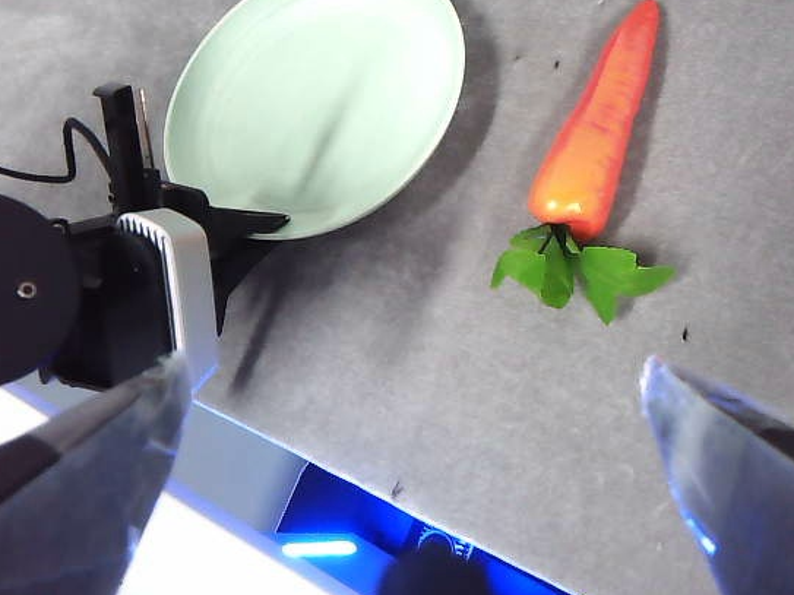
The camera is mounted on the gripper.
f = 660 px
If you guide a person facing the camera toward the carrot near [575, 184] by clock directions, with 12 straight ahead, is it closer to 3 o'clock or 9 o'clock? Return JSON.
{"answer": "9 o'clock"}

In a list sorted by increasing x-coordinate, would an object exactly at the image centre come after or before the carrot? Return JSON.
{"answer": "before"}

